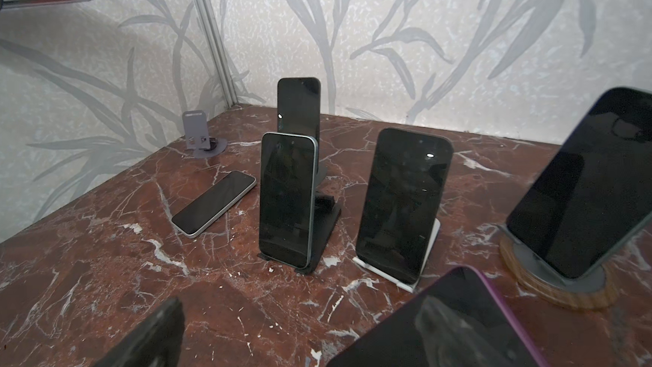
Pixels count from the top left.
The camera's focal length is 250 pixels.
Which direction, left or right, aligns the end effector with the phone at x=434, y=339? right
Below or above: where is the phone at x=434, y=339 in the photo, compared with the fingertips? below
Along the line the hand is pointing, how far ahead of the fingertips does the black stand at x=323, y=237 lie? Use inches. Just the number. 8.0
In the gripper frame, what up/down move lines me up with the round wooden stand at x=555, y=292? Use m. down 0.128
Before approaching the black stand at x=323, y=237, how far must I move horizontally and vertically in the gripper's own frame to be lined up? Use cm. right 3.8, then down 15.2
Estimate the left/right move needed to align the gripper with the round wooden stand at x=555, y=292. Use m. right 0.254
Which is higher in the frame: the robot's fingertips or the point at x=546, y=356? the robot's fingertips
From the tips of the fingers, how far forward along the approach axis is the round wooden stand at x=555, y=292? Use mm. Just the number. 104
